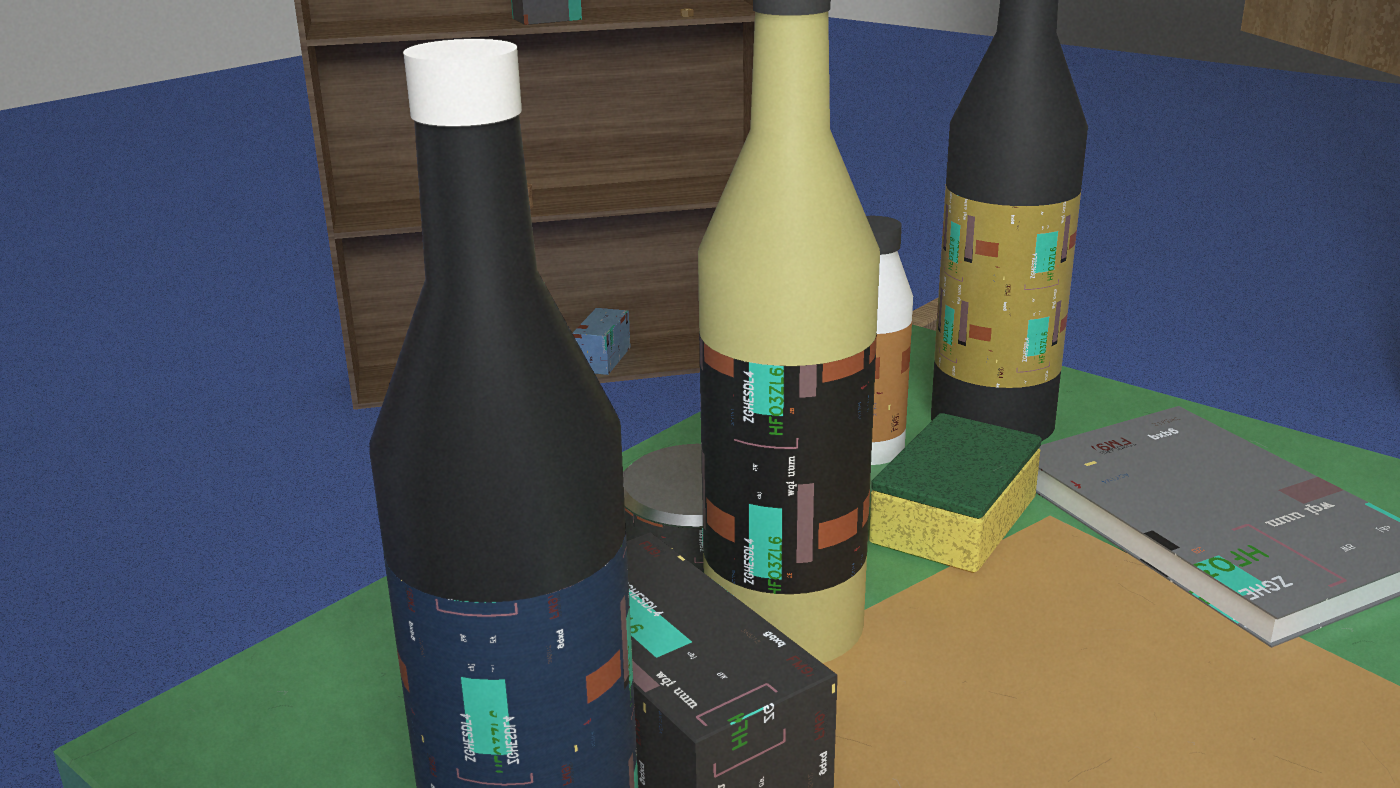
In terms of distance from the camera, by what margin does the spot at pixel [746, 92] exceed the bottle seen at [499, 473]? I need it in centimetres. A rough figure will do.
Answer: Approximately 196 centimeters.
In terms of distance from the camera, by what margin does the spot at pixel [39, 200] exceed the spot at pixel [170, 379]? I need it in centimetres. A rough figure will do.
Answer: Approximately 105 centimeters.
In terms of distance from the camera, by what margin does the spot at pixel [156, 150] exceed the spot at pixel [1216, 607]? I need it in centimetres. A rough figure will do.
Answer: Approximately 326 centimeters.
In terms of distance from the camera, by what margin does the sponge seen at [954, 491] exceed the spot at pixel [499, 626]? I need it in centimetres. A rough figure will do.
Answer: Approximately 27 centimeters.
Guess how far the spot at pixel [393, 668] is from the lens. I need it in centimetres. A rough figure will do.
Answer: The camera is 60 centimeters from the spot at pixel [393, 668].
